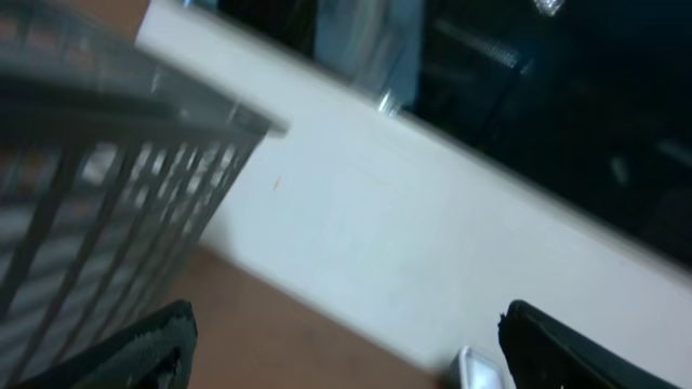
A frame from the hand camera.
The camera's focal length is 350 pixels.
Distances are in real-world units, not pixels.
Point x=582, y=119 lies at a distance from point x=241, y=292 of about 64.6 centimeters.
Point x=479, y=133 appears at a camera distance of 63.7 centimeters.
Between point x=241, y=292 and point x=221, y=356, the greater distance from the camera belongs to point x=241, y=292.
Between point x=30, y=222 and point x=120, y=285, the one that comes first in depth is point x=30, y=222.
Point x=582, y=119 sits 61.6 centimeters from the camera.
